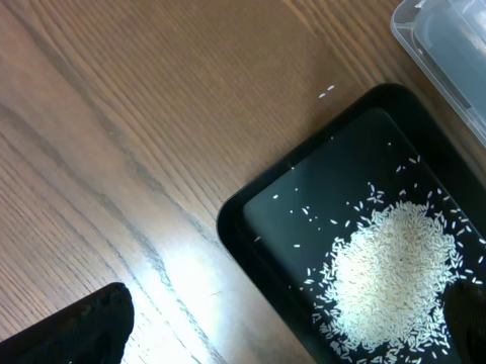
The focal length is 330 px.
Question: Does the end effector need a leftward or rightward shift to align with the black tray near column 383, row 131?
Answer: The lateral correction needed for the black tray is to the right.

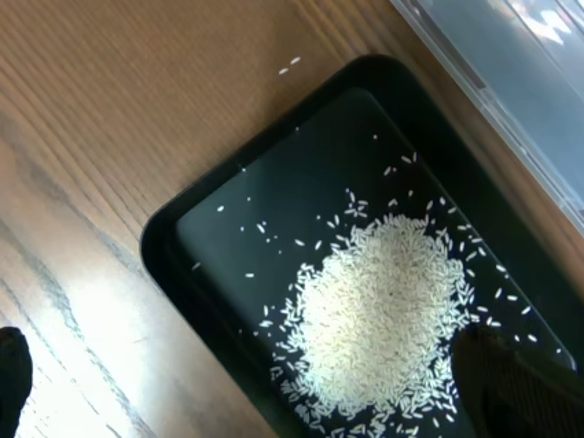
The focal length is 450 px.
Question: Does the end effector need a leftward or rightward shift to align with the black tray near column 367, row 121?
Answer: The lateral correction needed for the black tray is to the right.

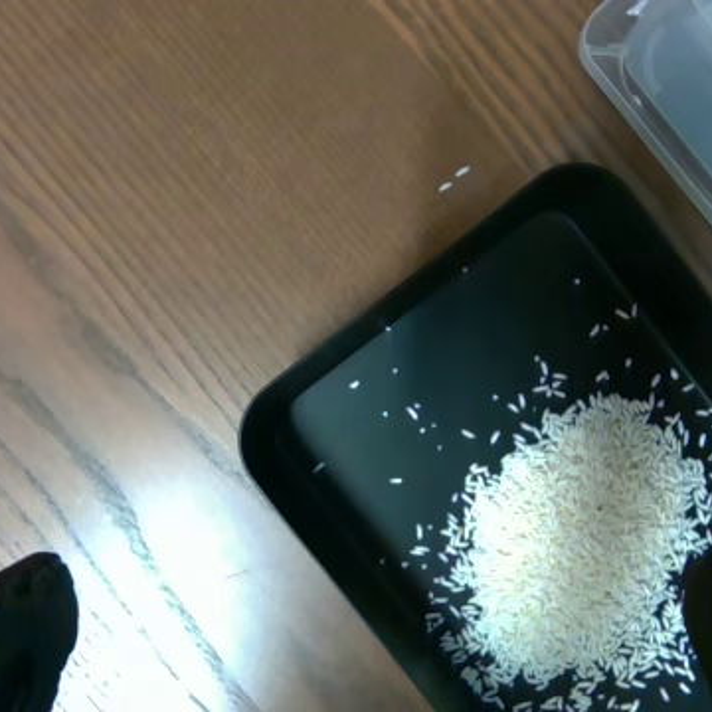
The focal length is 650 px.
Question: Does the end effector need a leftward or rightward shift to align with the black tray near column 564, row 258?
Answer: The lateral correction needed for the black tray is to the right.

